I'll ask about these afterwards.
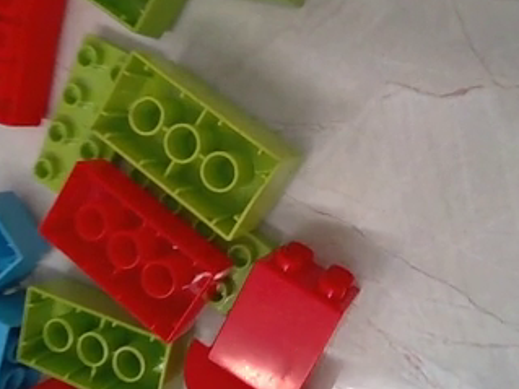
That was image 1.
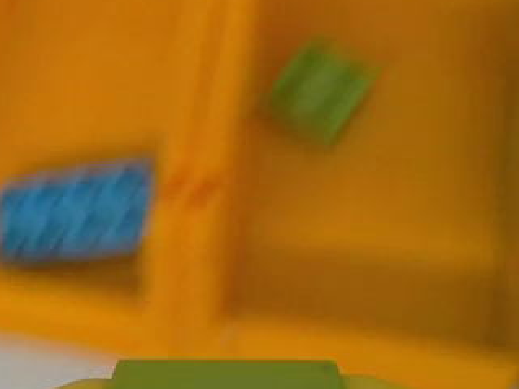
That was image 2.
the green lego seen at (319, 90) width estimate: 3.3 centimetres.
